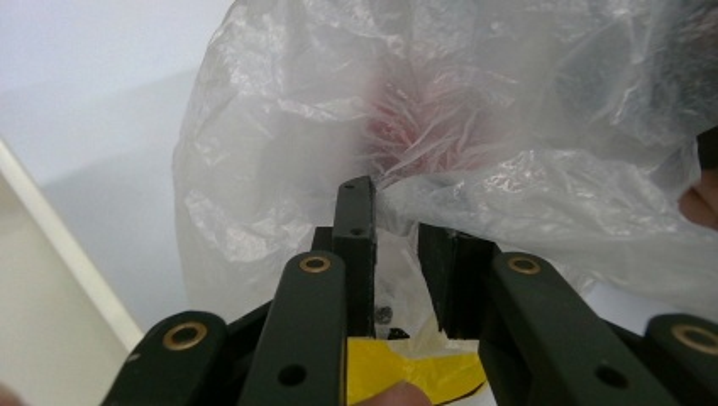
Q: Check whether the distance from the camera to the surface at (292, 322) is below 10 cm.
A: Yes.
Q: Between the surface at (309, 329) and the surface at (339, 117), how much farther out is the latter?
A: About 6.5 cm.
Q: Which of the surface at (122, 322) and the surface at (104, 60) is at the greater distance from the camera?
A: The surface at (104, 60).
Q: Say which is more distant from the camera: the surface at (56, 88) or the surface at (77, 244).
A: The surface at (56, 88).
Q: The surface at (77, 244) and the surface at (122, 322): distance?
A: About 2.5 cm.
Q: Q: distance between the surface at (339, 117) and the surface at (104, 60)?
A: About 20.3 cm.
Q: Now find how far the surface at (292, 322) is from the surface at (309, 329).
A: About 0.3 cm.
